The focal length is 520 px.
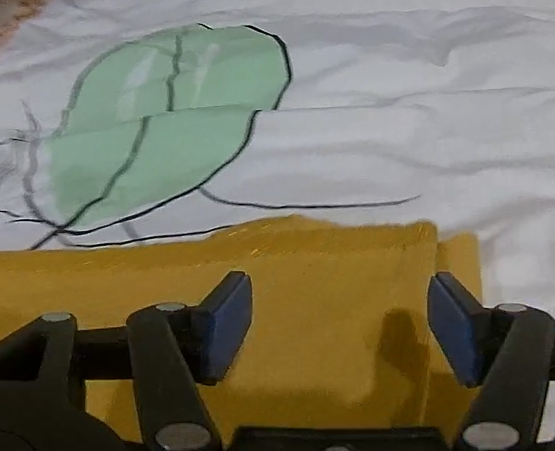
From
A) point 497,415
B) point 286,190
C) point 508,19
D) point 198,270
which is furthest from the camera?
point 508,19

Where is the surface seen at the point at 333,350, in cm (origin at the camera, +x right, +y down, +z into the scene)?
(2.1, 4.9, 20.1)

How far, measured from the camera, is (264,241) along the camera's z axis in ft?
0.83

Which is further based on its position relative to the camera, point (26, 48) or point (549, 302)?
point (26, 48)

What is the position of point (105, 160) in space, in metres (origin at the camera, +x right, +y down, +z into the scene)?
(-0.133, -0.047, 0.386)

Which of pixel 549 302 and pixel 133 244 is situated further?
pixel 133 244

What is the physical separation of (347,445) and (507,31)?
1.163 ft

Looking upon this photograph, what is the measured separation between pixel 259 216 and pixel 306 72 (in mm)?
134

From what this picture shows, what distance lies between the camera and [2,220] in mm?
380

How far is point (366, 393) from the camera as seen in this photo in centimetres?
18.3

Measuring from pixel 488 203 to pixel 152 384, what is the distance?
0.687 ft

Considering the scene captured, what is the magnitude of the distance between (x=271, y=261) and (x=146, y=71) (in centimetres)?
27.5

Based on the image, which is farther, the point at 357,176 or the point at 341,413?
the point at 357,176

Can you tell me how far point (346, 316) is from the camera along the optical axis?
0.21 metres

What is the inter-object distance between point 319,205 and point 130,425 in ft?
0.49

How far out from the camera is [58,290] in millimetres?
282

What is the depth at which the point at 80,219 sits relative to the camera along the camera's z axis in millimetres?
344

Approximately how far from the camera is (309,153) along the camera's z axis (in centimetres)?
31.2

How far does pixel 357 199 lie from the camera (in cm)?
27.3

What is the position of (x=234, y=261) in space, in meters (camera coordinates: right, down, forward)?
(-0.021, 0.017, 0.252)

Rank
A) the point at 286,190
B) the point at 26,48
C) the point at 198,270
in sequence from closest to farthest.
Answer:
the point at 198,270, the point at 286,190, the point at 26,48

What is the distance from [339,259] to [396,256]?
26 millimetres

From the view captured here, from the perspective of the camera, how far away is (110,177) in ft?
1.21
